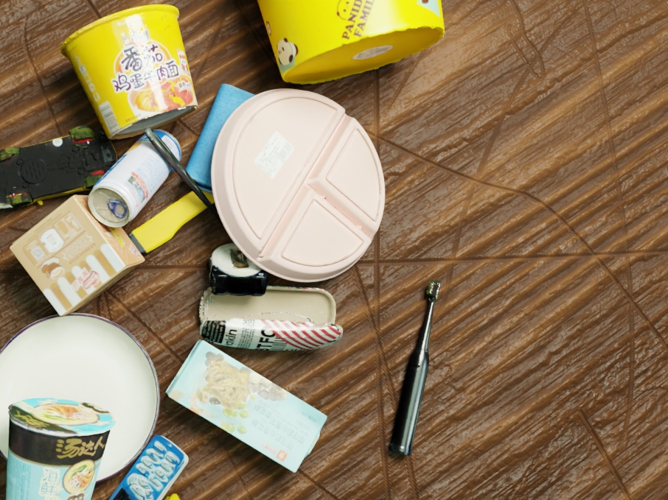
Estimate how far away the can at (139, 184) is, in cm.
74.3
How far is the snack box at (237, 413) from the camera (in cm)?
77.7
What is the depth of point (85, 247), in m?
0.708
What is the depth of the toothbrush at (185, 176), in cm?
76.7
